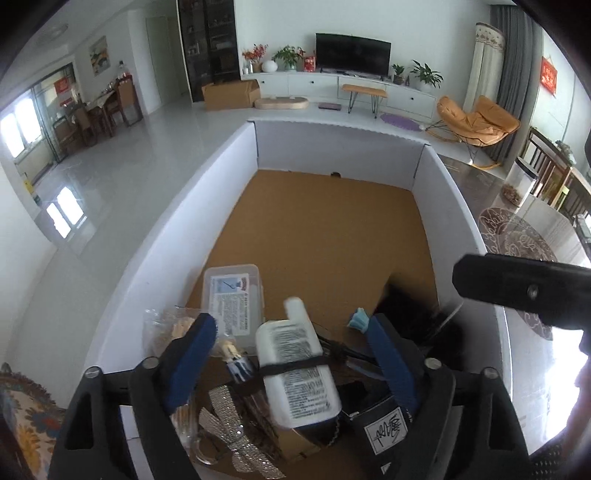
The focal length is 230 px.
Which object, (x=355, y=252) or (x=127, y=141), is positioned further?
(x=127, y=141)

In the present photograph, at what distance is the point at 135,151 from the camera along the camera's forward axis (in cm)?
191.6

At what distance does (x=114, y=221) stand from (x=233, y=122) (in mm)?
1530

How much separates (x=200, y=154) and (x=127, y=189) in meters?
0.698

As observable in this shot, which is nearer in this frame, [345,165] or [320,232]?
[320,232]

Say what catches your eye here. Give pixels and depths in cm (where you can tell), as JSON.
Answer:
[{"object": "box floor", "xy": [325, 229], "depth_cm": 30.1}, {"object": "orange chair", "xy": [477, 118]}, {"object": "white-walled box", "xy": [155, 258]}, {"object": "clear plastic case", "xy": [235, 299]}, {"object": "silver glitter bow", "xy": [229, 425]}, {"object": "white bottle", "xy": [296, 369], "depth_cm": 16.0}]

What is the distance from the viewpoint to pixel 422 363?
69 mm

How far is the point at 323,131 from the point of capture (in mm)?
324

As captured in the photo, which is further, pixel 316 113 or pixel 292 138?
pixel 316 113

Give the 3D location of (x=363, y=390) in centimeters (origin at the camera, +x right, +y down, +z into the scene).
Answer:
(6.7, 12.1, 17.3)

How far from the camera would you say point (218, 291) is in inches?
8.90

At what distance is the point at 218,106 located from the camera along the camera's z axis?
88.75 inches

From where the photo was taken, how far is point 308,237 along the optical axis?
29.3cm

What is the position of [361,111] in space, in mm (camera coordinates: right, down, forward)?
(826, -1683, 2154)

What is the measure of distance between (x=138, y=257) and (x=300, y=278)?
6.94 inches

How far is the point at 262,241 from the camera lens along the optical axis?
29.0cm

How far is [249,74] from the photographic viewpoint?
7.090ft

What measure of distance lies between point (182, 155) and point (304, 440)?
82.89 inches
